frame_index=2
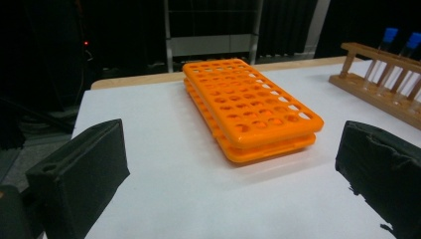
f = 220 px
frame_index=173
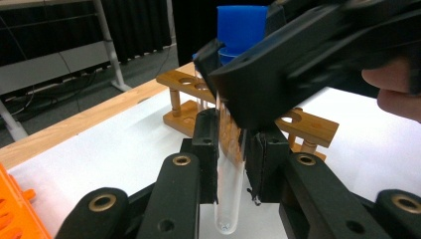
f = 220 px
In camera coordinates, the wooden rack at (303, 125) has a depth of 21.6 cm.
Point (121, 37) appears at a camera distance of 210.3 cm.
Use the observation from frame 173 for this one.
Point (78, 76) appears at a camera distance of 195.6 cm.
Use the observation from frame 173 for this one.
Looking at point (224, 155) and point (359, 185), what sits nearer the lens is point (224, 155).
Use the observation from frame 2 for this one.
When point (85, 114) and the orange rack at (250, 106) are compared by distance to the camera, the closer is the orange rack at (250, 106).
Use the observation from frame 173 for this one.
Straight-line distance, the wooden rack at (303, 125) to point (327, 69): 16.3 cm.
